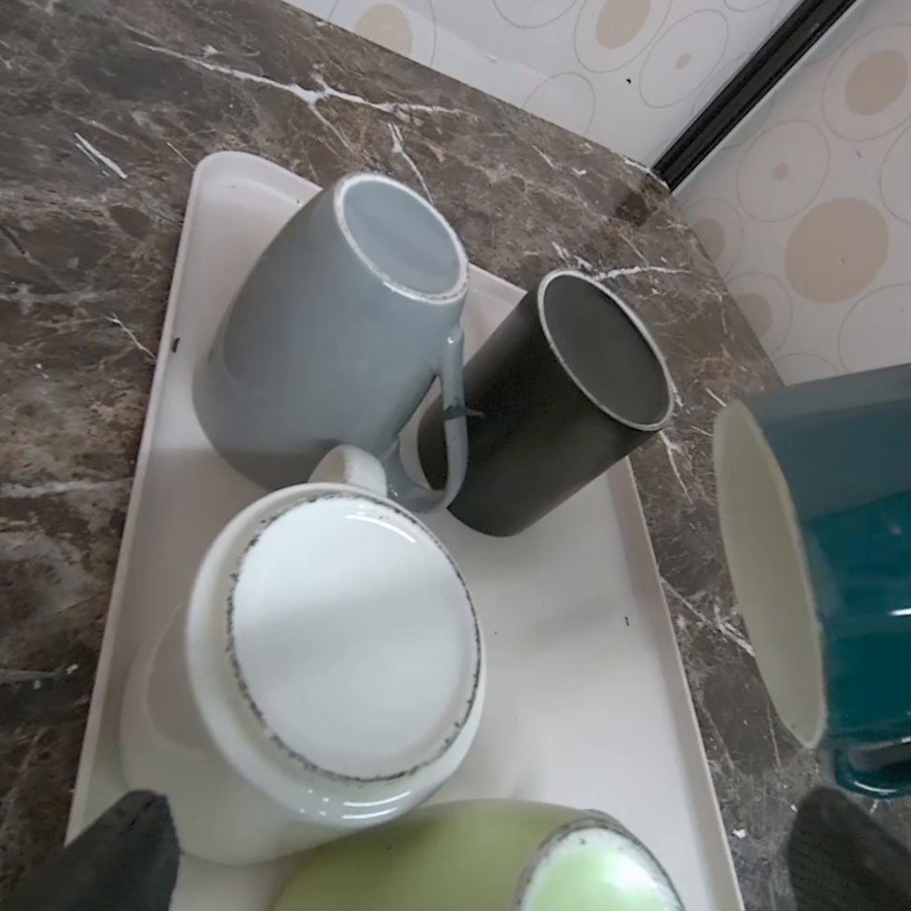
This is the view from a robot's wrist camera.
Q1. Suppose the picture is rotated 270 degrees clockwise. Is the white mug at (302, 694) then in the top or bottom half?
a. top b. bottom
A1. b

Q2. To get the white mug out of the picture by the longest sideways route, do I slide it left or right?
a. right b. left
A2. a

